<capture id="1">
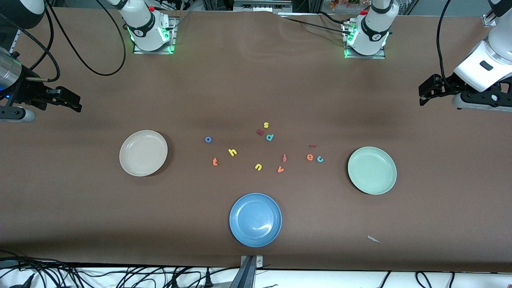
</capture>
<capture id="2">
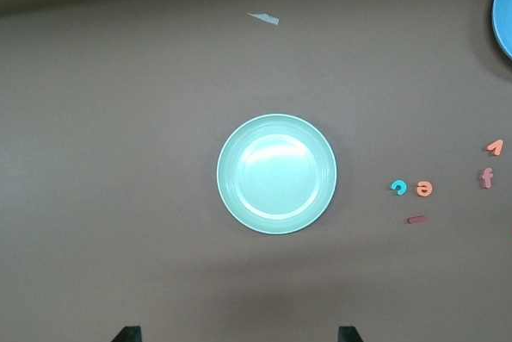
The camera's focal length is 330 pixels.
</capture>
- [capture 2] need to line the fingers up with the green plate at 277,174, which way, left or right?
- Right.
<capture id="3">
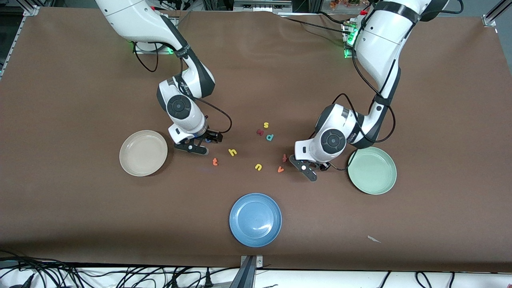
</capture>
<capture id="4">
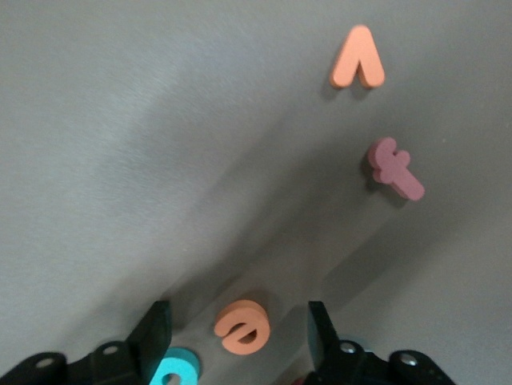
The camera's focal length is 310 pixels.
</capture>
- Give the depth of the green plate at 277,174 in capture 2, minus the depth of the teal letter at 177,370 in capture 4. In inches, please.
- 16.4 inches.
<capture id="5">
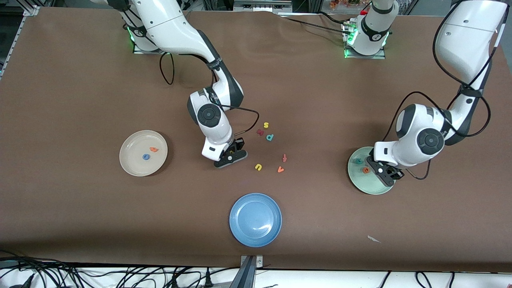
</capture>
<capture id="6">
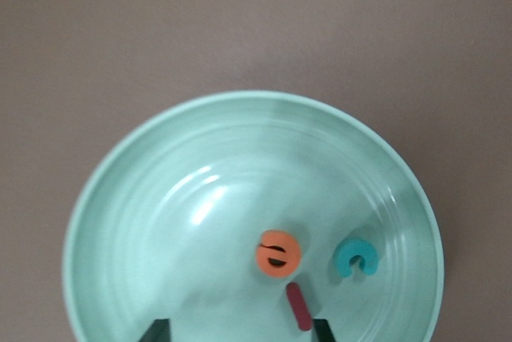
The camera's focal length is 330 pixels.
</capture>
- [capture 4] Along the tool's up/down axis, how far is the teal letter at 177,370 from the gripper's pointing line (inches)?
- 0.9 inches down.
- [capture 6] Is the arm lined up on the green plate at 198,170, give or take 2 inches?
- No.
